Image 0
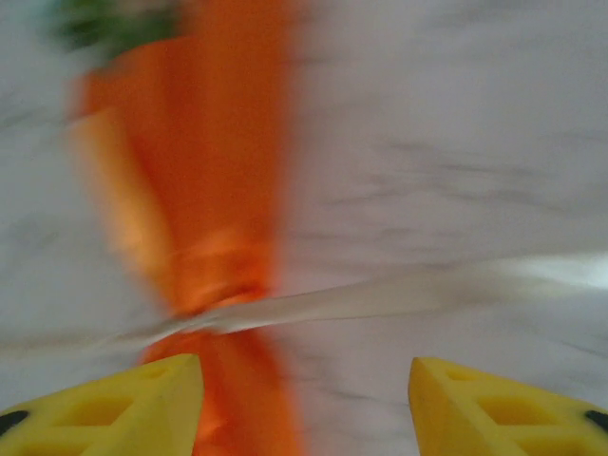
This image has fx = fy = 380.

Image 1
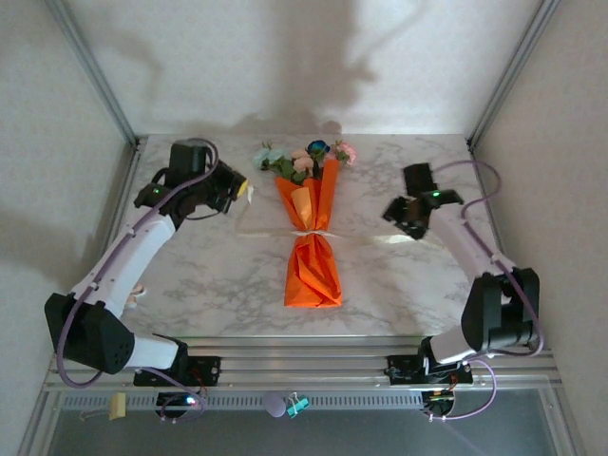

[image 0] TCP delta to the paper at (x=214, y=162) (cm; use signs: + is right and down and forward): [-6, -1, 18]
